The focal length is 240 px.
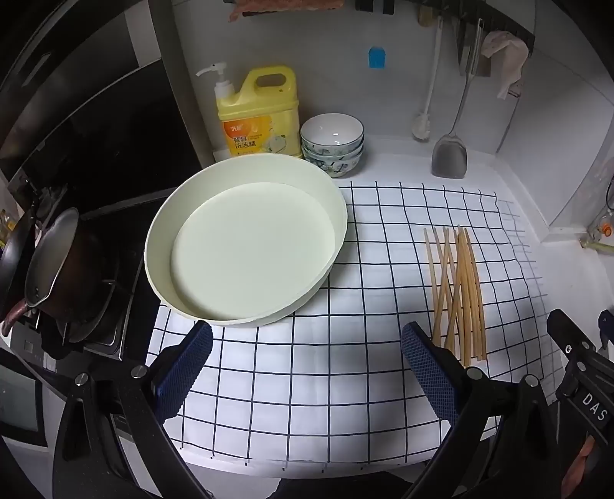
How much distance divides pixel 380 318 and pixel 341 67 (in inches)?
17.30

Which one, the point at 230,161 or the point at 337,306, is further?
the point at 230,161

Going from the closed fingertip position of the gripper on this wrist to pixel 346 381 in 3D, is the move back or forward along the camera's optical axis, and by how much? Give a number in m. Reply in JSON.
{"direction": "forward", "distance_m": 0.125}

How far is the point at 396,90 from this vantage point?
0.365m

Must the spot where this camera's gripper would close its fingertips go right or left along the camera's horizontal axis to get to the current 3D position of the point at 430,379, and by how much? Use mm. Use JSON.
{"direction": "right", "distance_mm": 49}

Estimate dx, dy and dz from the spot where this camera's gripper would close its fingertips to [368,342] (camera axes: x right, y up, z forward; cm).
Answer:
(7.8, -7.5, 15.1)

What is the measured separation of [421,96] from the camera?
368mm

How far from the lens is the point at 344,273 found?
335mm

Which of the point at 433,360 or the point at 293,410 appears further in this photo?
the point at 293,410

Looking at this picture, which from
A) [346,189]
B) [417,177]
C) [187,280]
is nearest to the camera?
[187,280]

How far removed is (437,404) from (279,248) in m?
0.294

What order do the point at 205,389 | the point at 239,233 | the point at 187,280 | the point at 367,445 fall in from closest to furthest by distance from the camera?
the point at 367,445
the point at 205,389
the point at 187,280
the point at 239,233

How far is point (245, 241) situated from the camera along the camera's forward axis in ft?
1.138

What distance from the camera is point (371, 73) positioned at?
0.340 meters

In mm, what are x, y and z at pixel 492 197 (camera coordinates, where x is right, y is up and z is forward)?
(402, 128, 382)

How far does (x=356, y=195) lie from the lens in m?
0.408

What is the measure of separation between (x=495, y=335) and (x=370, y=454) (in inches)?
10.00

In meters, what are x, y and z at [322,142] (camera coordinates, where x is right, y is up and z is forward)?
(0.026, 0.195, 0.370)

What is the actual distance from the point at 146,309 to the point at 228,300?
16.9 cm

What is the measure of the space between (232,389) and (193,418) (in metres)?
0.075

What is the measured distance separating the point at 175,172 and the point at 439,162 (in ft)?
1.847

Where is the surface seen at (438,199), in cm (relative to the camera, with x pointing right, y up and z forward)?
(25.2, 11.0, 39.5)

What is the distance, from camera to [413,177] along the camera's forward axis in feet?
1.478

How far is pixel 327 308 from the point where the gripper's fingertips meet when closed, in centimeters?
18.4

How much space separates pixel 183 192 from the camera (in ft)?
1.153

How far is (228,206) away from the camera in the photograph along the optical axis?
0.387 m

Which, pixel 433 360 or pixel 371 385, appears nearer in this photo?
pixel 433 360
